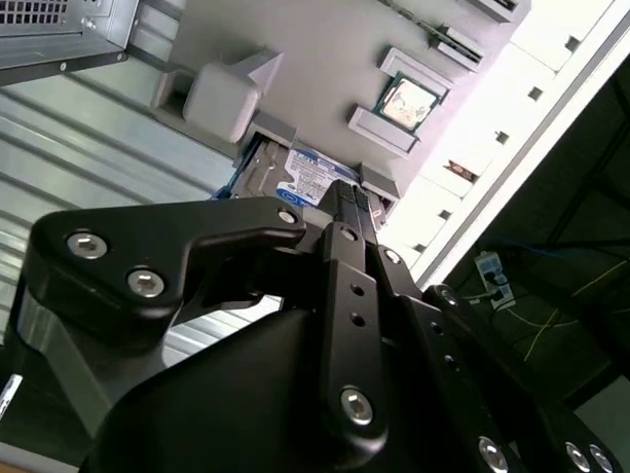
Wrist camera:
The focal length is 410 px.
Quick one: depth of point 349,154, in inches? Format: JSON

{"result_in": 13.3}

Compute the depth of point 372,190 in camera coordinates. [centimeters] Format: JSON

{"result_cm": 31.4}

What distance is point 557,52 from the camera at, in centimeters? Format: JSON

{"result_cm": 30.3}

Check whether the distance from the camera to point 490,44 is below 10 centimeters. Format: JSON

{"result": false}

